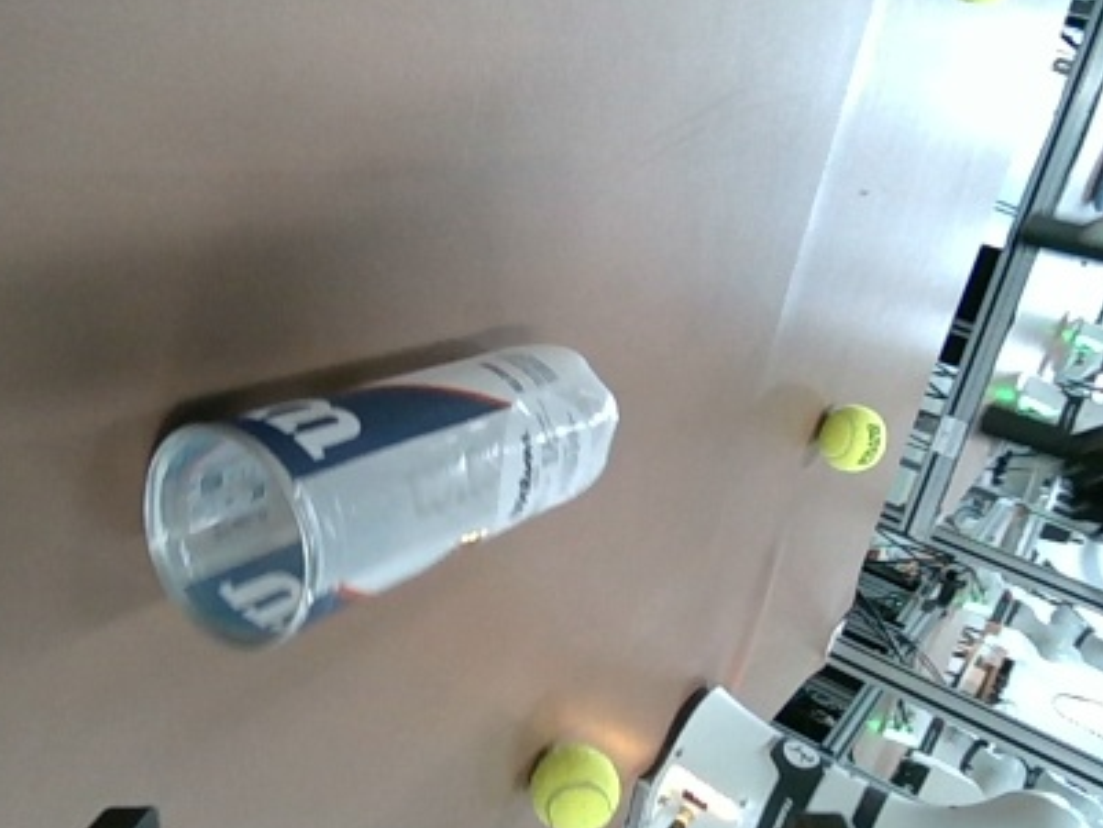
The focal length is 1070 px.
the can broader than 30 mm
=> Yes.
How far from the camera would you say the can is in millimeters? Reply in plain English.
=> I'd estimate 363 mm.
